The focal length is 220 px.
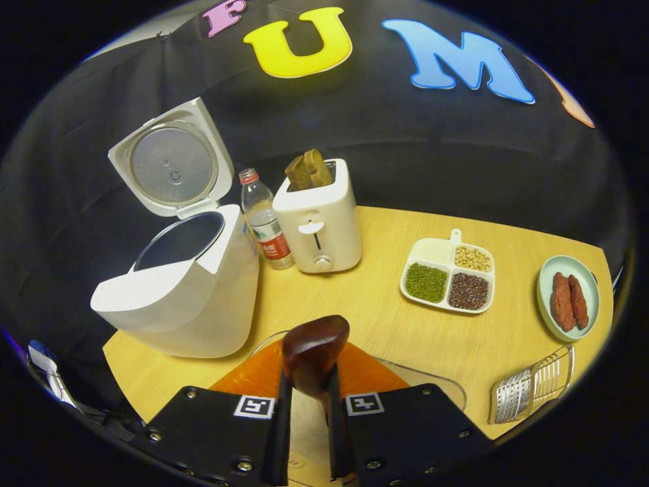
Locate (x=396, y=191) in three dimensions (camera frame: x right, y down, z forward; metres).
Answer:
(0.194, -0.156, 0.547)

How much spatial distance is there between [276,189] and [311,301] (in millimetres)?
468

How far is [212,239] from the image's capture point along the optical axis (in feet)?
0.908

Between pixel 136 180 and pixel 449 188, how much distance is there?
70.7 cm

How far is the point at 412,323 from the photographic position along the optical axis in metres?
0.273

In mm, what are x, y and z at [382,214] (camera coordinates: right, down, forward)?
(142, -78, 509)

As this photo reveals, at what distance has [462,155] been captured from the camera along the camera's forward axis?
0.404 m

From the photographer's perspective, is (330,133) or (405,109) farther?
(330,133)

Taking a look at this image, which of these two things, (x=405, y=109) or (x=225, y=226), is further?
(x=405, y=109)

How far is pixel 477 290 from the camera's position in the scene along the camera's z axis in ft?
0.883

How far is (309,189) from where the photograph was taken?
0.324 m

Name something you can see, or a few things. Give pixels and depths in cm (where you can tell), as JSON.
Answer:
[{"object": "water bottle", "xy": [265, 226]}, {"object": "white toaster", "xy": [319, 220], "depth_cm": 30.9}, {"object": "metal wire holder", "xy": [532, 385]}, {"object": "cooker", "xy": [190, 291]}, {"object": "wooden spoon", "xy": [314, 345], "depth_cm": 7.8}]

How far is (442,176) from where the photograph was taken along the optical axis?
46.3cm

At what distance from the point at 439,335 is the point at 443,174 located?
41.9 cm

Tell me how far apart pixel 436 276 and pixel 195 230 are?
42.8 centimetres

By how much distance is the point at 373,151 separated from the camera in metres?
0.502

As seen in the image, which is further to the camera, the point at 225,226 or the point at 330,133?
the point at 330,133

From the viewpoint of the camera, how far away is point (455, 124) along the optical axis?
36.3 centimetres
